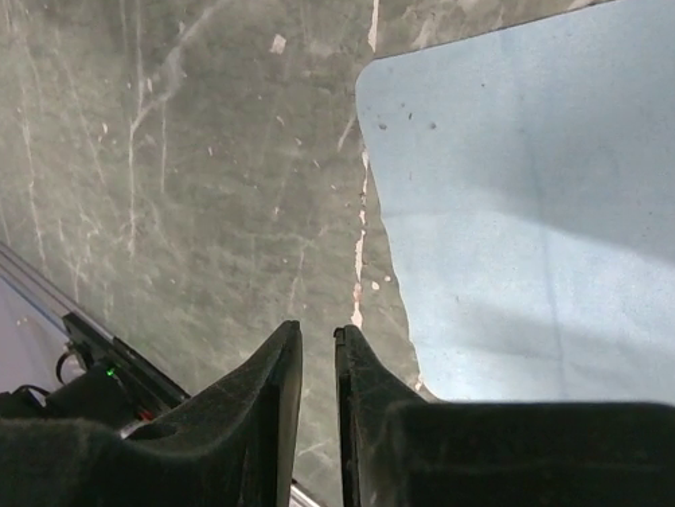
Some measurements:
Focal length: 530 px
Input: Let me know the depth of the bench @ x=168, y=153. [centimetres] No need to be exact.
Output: 28 centimetres
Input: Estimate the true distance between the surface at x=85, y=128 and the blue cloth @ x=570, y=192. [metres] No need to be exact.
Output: 0.30 metres
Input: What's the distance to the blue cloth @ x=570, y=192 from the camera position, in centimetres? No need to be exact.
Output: 15 centimetres
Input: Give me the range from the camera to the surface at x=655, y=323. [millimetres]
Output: 152 millimetres
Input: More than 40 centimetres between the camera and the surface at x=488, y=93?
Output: no
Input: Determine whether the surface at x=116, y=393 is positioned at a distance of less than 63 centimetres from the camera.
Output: yes
